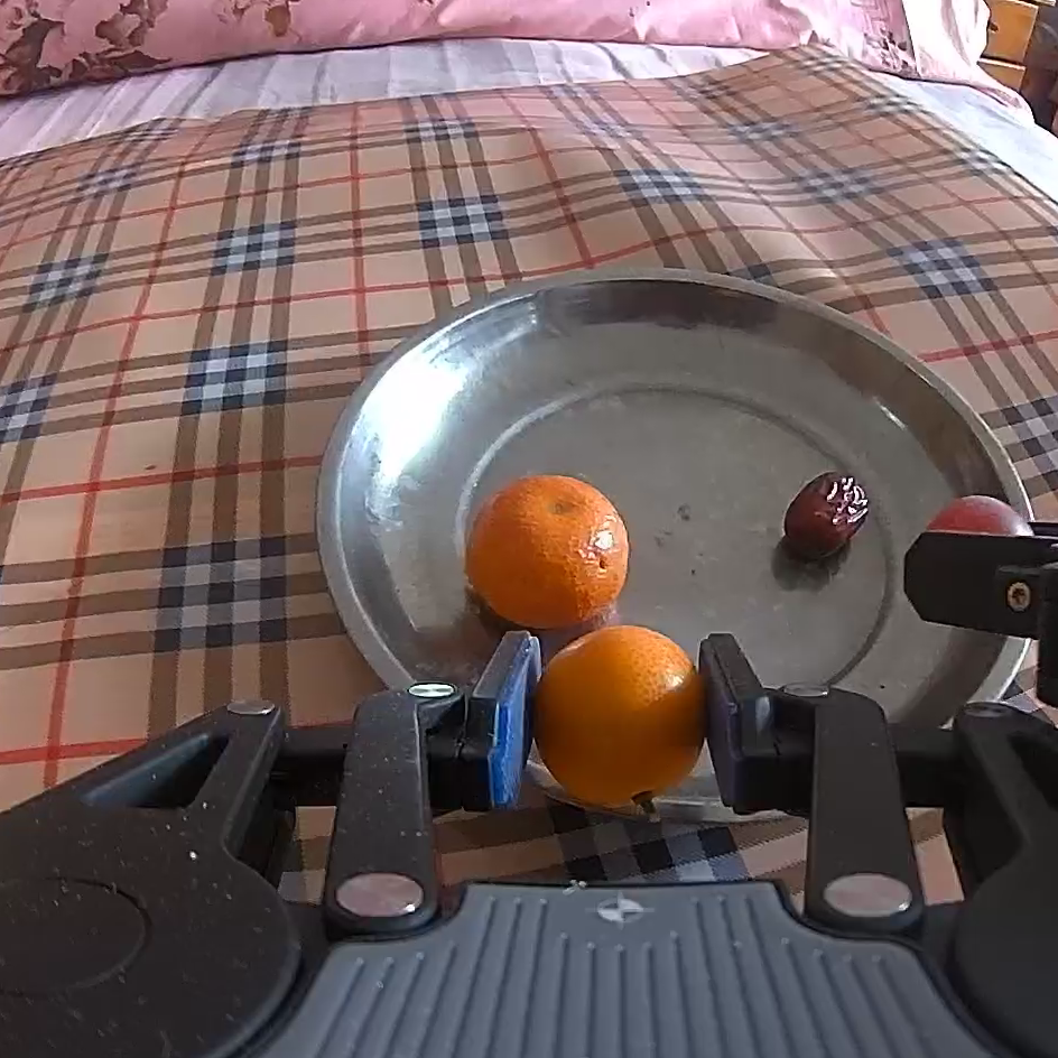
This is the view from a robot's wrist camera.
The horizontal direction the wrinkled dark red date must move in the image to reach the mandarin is left.
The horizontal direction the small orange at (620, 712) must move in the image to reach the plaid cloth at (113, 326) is left.
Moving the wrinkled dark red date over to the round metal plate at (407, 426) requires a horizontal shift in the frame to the left.
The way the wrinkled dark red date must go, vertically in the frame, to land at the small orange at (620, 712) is down.
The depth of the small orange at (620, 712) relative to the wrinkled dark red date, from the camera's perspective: closer.
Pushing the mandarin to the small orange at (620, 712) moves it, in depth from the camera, closer
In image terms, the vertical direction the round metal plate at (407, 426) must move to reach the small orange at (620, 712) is down.
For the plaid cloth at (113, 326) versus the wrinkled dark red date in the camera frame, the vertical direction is up.
